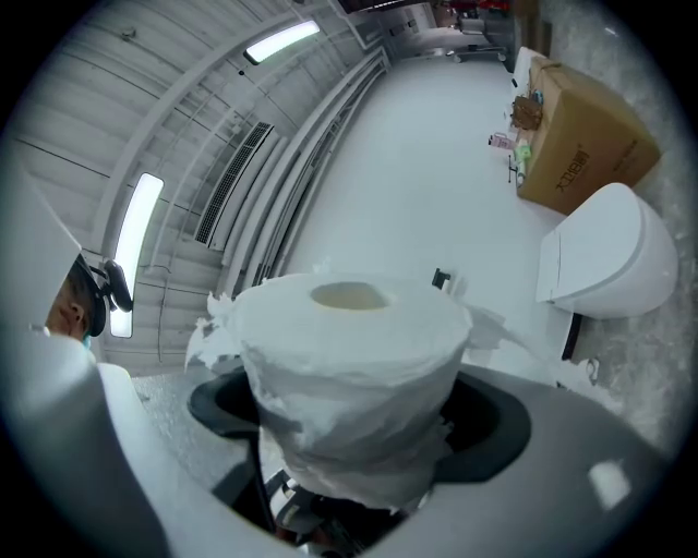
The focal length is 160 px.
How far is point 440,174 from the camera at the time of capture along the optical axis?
120.8 cm

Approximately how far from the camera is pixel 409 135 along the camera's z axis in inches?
56.20

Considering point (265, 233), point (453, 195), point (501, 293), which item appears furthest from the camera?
point (265, 233)

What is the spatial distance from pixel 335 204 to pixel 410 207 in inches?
31.24

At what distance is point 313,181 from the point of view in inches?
69.60

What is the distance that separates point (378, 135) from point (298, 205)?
131.0cm

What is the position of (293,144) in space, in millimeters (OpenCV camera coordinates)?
(-596, -1404, 1402)

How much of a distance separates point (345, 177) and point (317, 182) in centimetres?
33.1

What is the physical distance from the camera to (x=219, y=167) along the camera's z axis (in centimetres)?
119.3

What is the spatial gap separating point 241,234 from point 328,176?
1220mm

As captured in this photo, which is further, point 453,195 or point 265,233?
point 265,233

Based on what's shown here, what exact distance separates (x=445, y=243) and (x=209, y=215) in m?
1.98

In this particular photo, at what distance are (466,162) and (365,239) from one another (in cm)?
116.6

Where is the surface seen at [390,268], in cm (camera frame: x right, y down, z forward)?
(31.4, -7.2, 126.2)

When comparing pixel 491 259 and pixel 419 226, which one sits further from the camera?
pixel 419 226

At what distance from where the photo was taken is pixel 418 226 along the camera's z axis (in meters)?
1.22

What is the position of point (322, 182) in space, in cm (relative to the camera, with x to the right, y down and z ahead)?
(-34.9, -117.1, 184.4)

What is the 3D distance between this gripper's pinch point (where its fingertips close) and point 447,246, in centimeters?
125.0

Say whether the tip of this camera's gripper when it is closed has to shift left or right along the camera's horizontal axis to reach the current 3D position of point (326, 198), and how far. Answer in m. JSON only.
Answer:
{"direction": "left", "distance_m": 0.264}

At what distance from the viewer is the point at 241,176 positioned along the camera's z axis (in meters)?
1.23

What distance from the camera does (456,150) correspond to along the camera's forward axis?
3.823 feet

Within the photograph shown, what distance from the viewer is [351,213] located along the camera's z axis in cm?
154.2

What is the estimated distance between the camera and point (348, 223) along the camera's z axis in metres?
1.53

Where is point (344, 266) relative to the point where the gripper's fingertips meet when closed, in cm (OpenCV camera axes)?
(-5.2, -15.5, 135.5)

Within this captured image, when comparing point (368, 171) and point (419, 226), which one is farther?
point (368, 171)

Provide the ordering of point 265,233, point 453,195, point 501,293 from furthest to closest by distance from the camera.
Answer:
point 265,233 → point 453,195 → point 501,293

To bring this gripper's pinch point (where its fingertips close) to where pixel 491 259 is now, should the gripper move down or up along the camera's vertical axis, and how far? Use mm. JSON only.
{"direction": "up", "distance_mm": 177}
